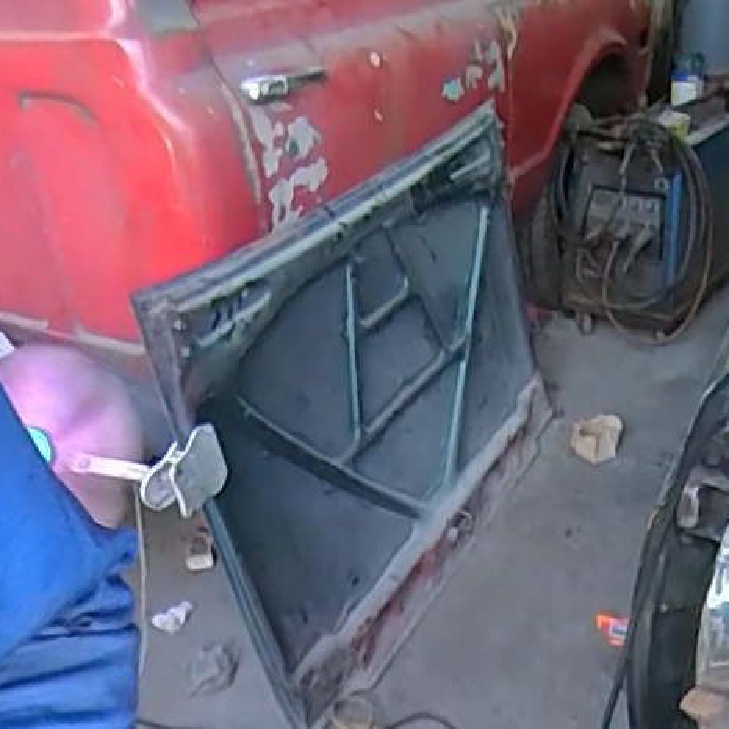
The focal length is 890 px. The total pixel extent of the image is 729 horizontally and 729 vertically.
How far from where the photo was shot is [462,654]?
71.26 inches

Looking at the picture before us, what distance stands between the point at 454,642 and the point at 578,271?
4.473 feet

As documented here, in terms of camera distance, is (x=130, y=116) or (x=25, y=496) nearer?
(x=25, y=496)

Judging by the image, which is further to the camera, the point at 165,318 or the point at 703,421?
the point at 165,318

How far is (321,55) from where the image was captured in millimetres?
1621

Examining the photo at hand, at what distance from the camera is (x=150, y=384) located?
1.544m

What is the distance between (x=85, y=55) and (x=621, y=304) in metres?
1.916

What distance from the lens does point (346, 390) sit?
1.746 metres

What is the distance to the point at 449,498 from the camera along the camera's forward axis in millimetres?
2041

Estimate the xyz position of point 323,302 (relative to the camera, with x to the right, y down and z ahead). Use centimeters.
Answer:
(-7.7, -11.6, 167.0)

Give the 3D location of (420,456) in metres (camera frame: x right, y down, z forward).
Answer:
(0.124, 0.202, 1.971)

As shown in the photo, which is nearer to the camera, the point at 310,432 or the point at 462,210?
the point at 310,432

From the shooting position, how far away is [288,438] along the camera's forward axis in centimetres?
159.8

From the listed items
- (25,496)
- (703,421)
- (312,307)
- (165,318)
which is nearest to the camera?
(25,496)

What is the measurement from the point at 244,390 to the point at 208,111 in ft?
1.483

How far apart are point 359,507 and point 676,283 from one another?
1.375 m

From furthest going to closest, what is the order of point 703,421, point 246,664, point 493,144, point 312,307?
point 493,144, point 246,664, point 312,307, point 703,421

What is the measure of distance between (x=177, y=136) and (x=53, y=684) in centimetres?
119.8

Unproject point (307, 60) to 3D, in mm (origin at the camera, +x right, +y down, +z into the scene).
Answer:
(-99, -533, 1551)

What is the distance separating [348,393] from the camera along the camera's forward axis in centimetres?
175.3

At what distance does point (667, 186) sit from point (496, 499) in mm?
1118

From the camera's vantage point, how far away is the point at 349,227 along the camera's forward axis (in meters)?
1.699

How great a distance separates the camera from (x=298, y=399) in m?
1.603
